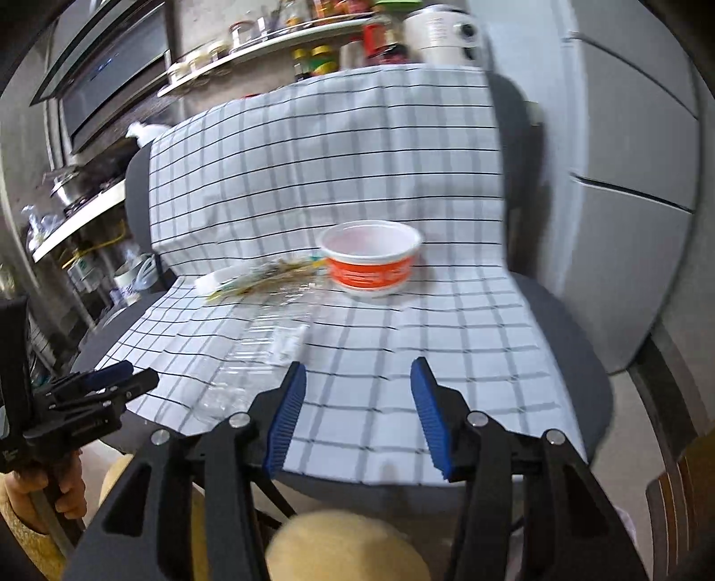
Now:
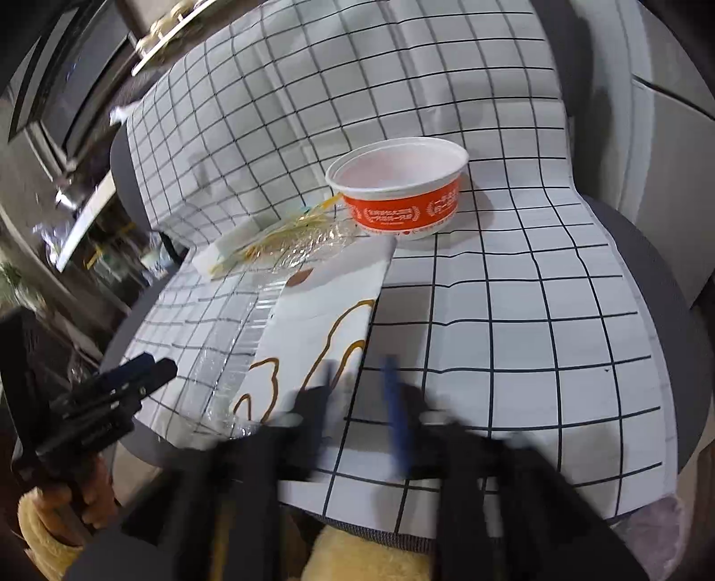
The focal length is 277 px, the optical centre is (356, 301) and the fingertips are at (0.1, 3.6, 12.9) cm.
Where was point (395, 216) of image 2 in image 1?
[363, 277]
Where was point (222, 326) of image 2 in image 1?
[216, 340]
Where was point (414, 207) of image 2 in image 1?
[378, 272]
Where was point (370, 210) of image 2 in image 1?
[346, 270]
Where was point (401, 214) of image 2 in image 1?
[368, 276]
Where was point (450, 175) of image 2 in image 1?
[407, 252]
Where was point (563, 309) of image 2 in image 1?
[482, 345]
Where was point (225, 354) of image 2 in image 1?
[220, 360]
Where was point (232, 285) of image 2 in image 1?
[224, 312]
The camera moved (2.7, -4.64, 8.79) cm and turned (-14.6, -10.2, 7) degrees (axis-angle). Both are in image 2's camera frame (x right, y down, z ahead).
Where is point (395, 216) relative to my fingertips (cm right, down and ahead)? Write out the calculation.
Same point in image 1: (363, 277)
Lens distortion: too large to triangulate
Depth by eye ~ 23.6 cm
Right of the camera ~ 3.5 cm
Down from the camera ~ -7.5 cm
From the fingertips = (right, down, depth) - fingertips = (3.5, -7.5, 23.6) - (0.1, 3.6, 12.9) = (3.4, -11.1, 10.7) cm
Would the fingertips close on that exact spot? no
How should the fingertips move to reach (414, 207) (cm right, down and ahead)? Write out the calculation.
Same point in image 1: (378, 272)
Lens distortion: too large to triangulate
Depth by eye ~ 22.7 cm
Right of the camera ~ 5.1 cm
Down from the camera ~ -8.2 cm
From the fingertips = (right, down, depth) - fingertips = (5.1, -8.2, 22.7) - (0.1, 3.6, 12.9) = (5.0, -11.8, 9.8) cm
Would the fingertips close on that exact spot? no
